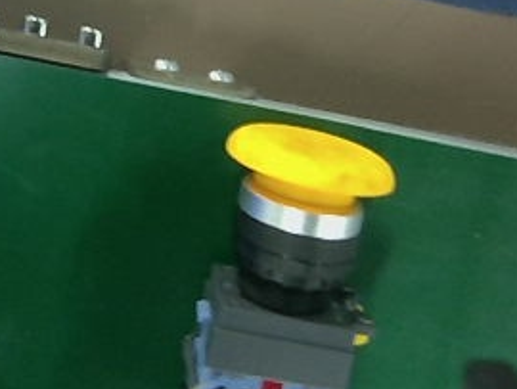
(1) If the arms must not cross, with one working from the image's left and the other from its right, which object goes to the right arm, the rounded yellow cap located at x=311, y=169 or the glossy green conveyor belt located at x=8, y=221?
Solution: the rounded yellow cap
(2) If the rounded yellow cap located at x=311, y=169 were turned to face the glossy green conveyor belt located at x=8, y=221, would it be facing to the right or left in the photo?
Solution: left
